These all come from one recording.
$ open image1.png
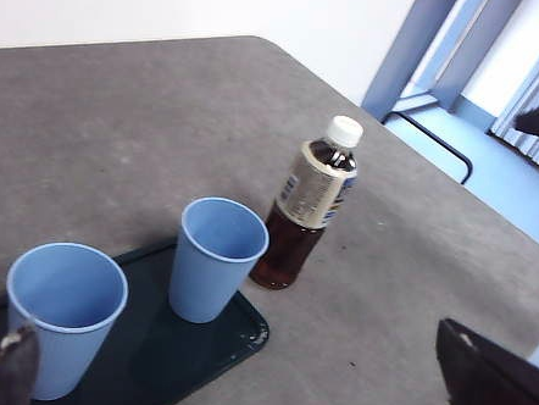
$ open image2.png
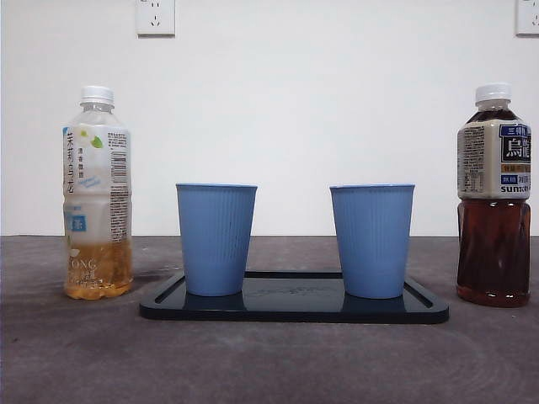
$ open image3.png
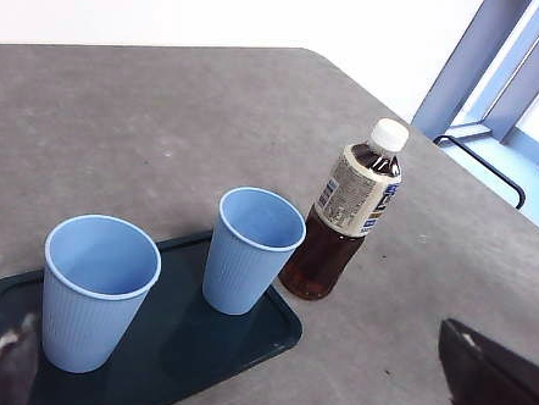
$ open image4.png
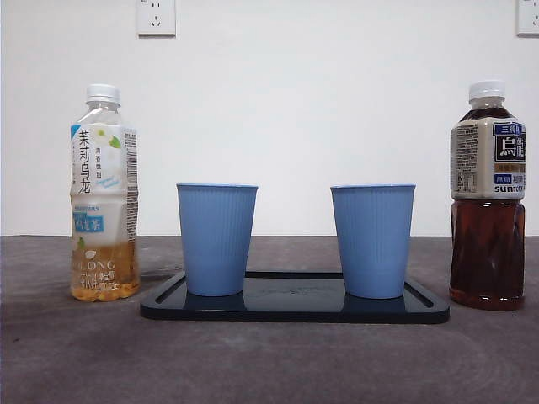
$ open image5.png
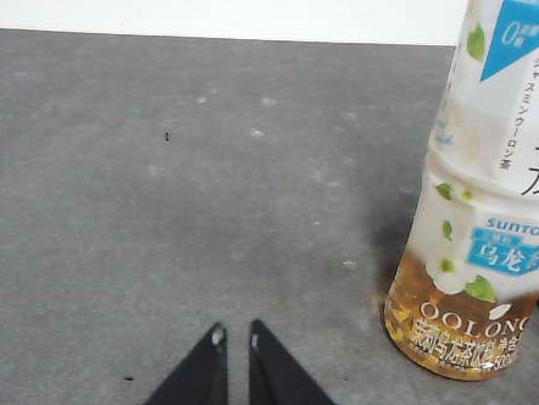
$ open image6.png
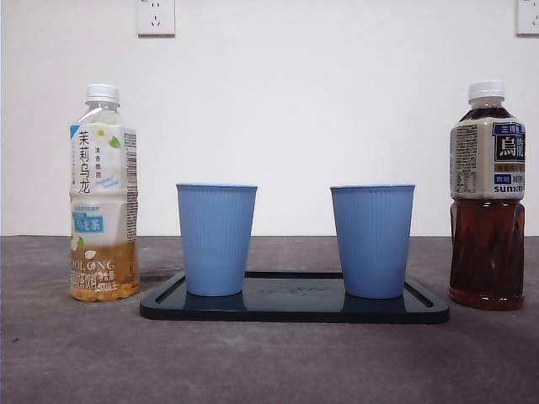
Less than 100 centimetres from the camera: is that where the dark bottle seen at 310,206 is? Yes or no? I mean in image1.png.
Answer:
yes
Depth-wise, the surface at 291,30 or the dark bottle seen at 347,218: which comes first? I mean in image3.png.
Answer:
the dark bottle seen at 347,218
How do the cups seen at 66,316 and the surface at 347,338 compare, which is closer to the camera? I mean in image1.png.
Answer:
the cups seen at 66,316
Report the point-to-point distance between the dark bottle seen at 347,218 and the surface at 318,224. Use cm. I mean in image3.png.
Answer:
3.3 centimetres
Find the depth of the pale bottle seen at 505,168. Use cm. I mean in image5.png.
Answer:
20.7 centimetres
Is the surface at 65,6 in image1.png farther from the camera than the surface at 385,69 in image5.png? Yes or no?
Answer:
yes
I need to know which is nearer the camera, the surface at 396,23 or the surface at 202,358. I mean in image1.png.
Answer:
the surface at 202,358
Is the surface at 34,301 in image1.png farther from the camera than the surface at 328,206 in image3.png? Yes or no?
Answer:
no
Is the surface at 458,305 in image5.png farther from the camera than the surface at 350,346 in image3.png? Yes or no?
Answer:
no
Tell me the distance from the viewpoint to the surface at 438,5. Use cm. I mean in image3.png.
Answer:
147.6 centimetres
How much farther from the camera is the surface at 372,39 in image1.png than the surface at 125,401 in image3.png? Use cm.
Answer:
120.6 centimetres
